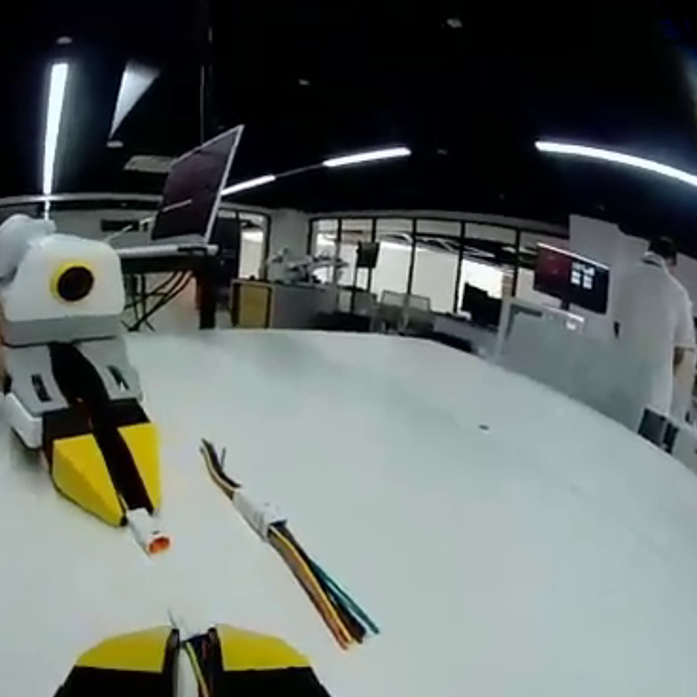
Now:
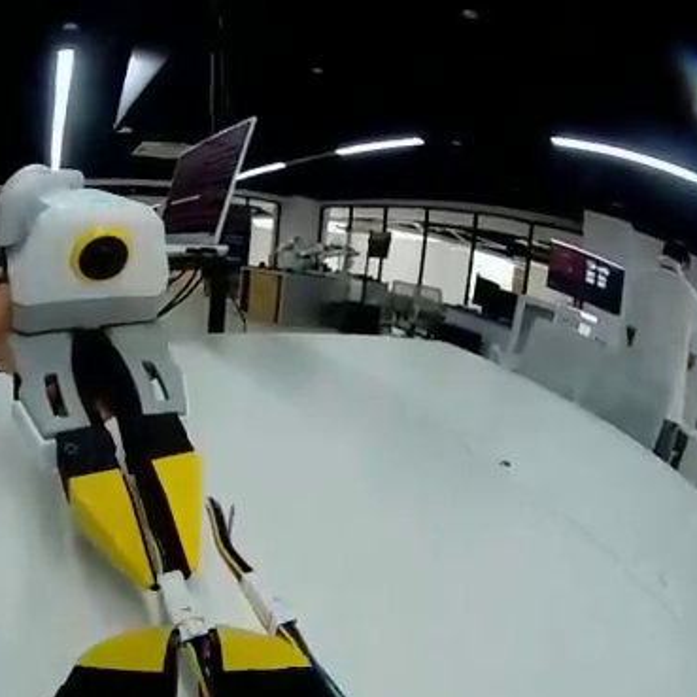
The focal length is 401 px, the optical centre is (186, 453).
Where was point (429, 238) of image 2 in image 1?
[418, 249]
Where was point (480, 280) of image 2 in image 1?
[468, 288]
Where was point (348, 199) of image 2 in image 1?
[336, 211]
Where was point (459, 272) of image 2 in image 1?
[448, 281]
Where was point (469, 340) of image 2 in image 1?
[457, 343]
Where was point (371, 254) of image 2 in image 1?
[359, 264]
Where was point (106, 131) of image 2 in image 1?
[99, 145]
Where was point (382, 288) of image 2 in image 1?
[371, 298]
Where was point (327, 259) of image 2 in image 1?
[316, 271]
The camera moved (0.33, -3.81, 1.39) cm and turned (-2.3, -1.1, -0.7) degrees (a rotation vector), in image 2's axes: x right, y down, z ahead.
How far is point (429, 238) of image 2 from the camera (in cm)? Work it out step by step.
Match in image 1: (418, 249)
Lens distortion: too large to triangulate
Depth: about 443.0 cm
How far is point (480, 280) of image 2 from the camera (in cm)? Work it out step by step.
Match in image 1: (468, 288)
Lens distortion: too large to triangulate
Depth: about 360.7 cm
